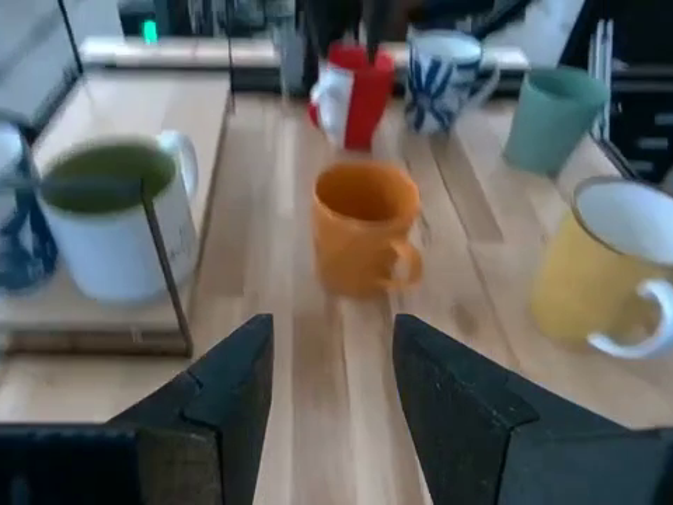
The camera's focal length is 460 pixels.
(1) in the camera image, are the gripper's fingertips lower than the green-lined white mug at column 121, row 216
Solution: Yes.
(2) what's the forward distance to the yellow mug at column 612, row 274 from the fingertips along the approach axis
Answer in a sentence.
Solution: For the fingertips to be even with the yellow mug at column 612, row 274, the arm must advance 190 mm.
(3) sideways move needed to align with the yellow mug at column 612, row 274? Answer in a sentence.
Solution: To line the gripper up with the yellow mug at column 612, row 274, it needs to move 204 mm to the right.
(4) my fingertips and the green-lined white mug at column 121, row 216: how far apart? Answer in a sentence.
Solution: The distance from the fingertips to the green-lined white mug at column 121, row 216 is 213 mm.
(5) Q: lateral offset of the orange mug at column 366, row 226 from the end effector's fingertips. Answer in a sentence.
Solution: The lateral shift required before the jaws line up with the orange mug at column 366, row 226 is 39 mm to the right.
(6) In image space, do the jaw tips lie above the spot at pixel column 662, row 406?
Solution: Yes.
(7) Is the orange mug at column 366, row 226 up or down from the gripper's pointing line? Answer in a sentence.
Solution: In the end effector's frame, pointing straight at the orange mug at column 366, row 226 requires the gripper to move down.
